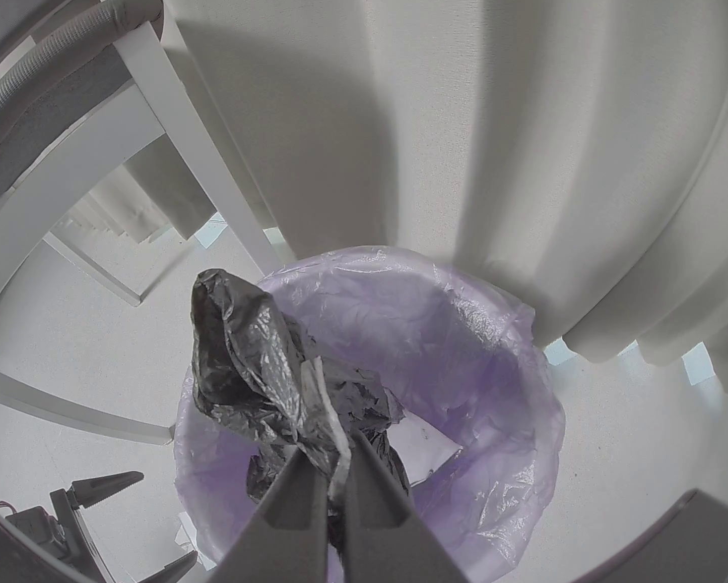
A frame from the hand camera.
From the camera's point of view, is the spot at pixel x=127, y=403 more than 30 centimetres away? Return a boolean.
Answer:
true
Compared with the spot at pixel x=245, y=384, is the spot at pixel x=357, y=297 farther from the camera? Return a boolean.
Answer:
true
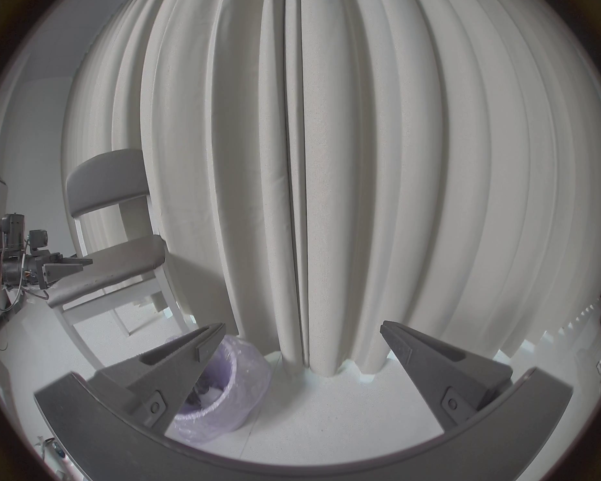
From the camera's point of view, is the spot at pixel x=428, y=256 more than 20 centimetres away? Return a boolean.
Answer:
true
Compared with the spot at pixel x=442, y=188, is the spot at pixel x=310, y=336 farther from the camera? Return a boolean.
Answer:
true
